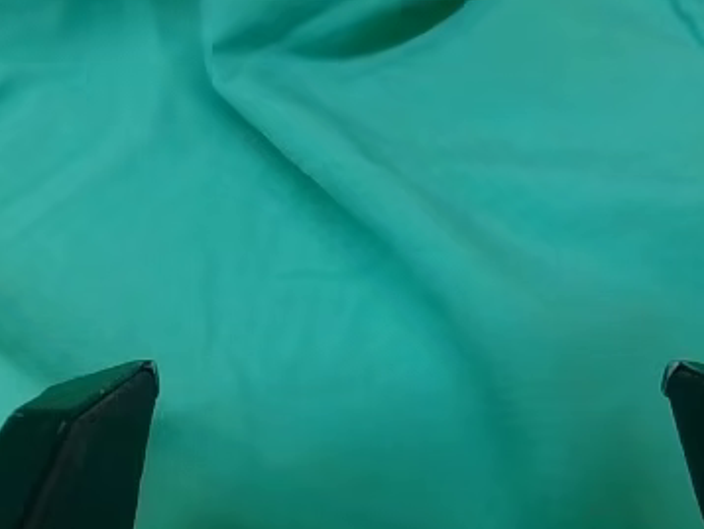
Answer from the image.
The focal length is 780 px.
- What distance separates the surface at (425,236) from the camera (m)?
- 0.138 m
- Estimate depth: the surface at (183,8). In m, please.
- 0.173 m
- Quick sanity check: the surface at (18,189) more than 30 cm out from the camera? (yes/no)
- no
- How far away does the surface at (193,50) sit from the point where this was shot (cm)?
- 17.0 cm
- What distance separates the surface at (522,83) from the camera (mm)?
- 165 mm
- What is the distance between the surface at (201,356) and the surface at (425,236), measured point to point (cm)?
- 4.4 cm
